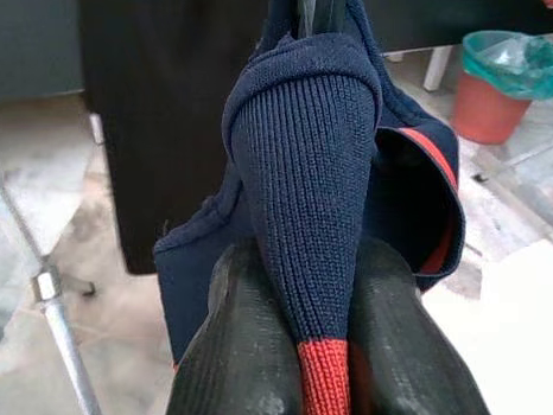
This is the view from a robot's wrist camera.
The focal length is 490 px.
> Range to the surface at <332, 8>, in mm? Number only.
96
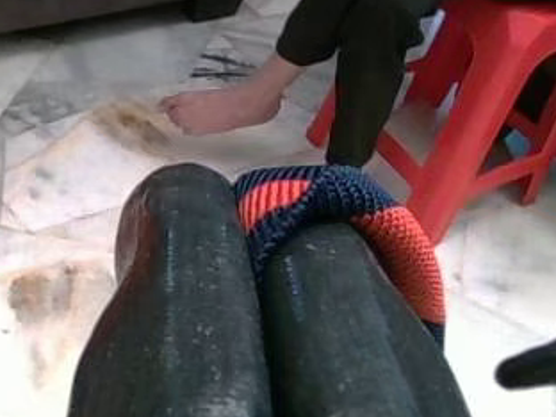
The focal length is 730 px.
> Range to the surface at <230, 63>, in mm? Number only.
1552
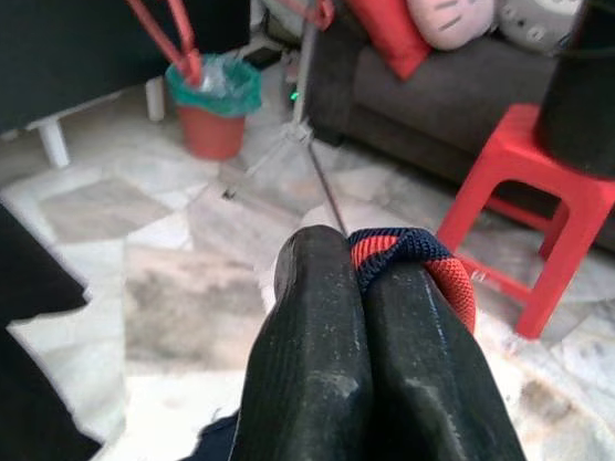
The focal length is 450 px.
> Range to the surface at <164, 323>, in mm? Number only.
968
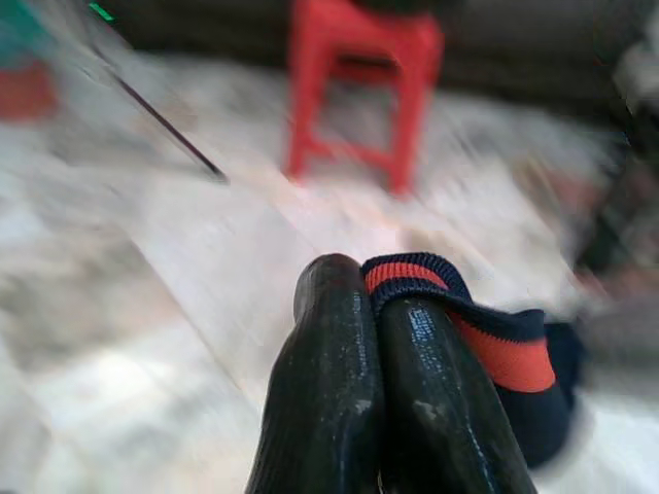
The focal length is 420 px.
> Range to the surface at <445, 307>, in mm? Number only.
74
